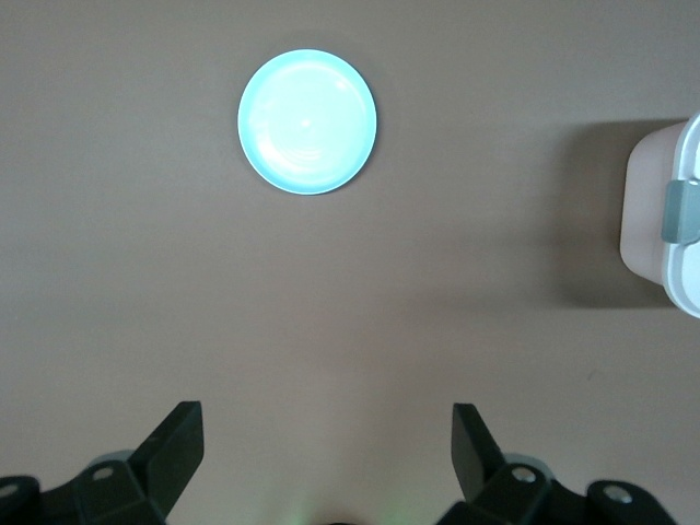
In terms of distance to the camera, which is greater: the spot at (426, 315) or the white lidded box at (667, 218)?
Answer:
That's the spot at (426, 315).
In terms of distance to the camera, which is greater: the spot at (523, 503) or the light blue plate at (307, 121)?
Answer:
That's the light blue plate at (307, 121).
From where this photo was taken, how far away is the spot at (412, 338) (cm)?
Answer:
It's about 63.2 centimeters away.
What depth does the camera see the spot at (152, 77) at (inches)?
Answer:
That's 22.7 inches.
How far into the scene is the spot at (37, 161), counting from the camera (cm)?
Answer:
I'd estimate 60.6 centimeters.
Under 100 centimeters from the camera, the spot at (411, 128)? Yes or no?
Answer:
Yes
